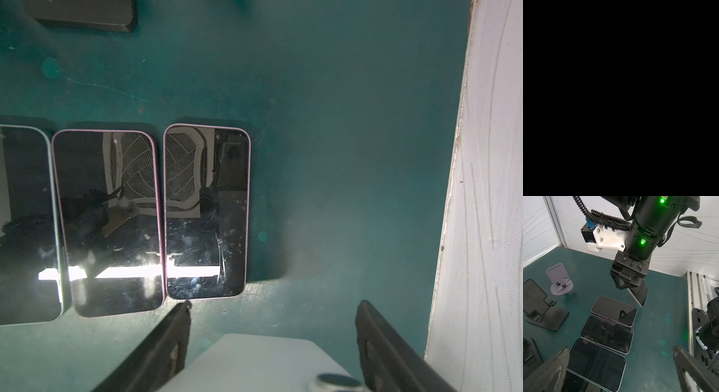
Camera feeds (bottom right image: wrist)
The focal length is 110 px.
Camera distance of the point at 611,327?
Answer: Approx. 33.8 centimeters.
The point at 578,371 and the point at 562,248: which of them is farther from the lens?
Answer: The point at 562,248.
What is the depth value of the phone near 639,295?
Answer: Approx. 30.2 centimeters.
How far away from the viewer does the point at 695,287 sit?
Answer: Approx. 45.8 centimeters.
Does the gap between the lens and the point at 689,357 exceed 10 centimeters? True or false?
Answer: False.
The point at 666,281 — depth?
Answer: Approx. 47.4 centimeters.
